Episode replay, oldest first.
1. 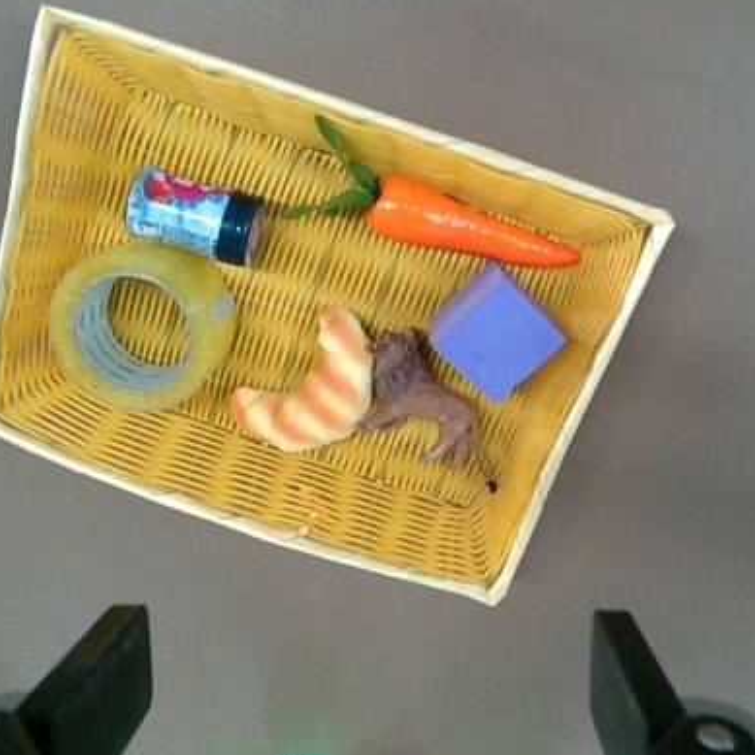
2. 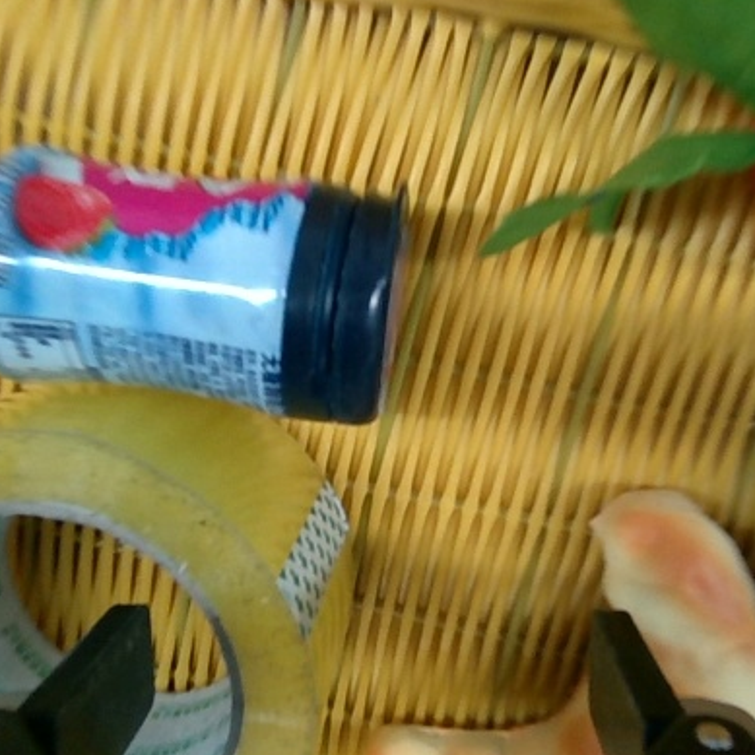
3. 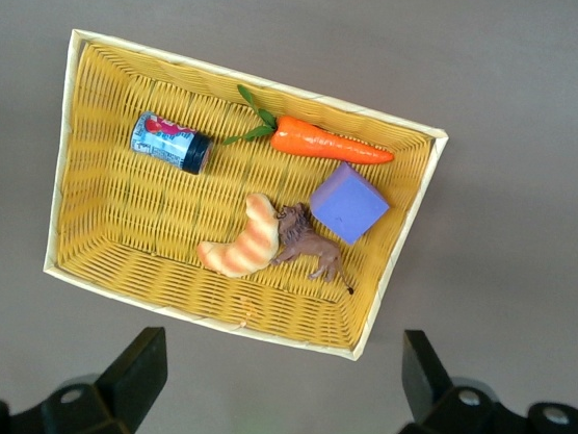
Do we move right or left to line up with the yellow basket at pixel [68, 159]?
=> Pretty sure it's left.
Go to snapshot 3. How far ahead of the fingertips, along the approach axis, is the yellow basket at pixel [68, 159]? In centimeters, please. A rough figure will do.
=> 28 centimetres ahead.
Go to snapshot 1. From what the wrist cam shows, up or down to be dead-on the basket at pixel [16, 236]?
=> The gripper should go up.
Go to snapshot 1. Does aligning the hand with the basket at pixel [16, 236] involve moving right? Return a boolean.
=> False
